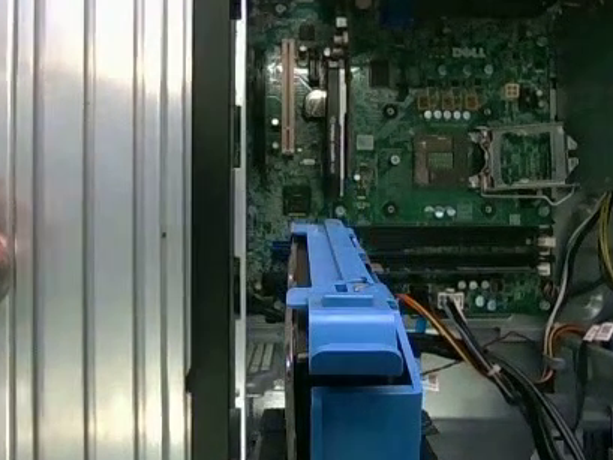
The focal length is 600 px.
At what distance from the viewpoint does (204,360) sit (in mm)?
294

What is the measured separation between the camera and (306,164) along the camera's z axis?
0.451 m

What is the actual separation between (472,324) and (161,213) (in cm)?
25.8

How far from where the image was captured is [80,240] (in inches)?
18.47

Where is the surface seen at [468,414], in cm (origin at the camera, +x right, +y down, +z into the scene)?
(12.8, 14.5, 47.5)

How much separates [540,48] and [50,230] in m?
0.409

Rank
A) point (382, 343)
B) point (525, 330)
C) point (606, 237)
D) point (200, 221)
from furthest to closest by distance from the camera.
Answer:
point (525, 330) → point (606, 237) → point (200, 221) → point (382, 343)

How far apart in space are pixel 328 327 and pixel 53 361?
0.416 metres

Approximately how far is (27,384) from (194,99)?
0.304m

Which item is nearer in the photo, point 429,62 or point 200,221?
point 200,221

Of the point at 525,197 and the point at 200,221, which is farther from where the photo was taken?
the point at 525,197

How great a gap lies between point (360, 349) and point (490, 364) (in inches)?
12.47

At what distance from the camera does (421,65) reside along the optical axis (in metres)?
0.454

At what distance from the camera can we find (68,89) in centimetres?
46.9

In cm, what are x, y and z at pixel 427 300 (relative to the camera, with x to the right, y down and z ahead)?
(8.7, 5.1, 43.2)

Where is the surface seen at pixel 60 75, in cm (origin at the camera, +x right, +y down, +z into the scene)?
(-19.7, -12.4, 46.8)

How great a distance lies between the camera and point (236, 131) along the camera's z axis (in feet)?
0.982

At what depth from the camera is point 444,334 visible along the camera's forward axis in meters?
0.405

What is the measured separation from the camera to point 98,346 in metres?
0.469

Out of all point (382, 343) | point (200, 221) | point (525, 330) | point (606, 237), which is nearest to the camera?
point (382, 343)

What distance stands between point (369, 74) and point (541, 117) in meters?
0.137

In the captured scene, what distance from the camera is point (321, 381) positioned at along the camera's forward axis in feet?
0.373

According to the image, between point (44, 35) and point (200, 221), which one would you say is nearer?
point (200, 221)
